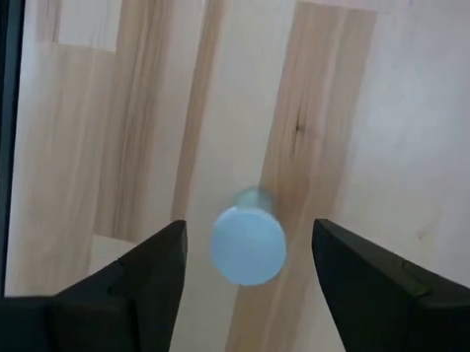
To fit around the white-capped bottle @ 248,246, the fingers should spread 2.5 cm.
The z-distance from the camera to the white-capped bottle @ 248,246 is 10.7 cm.
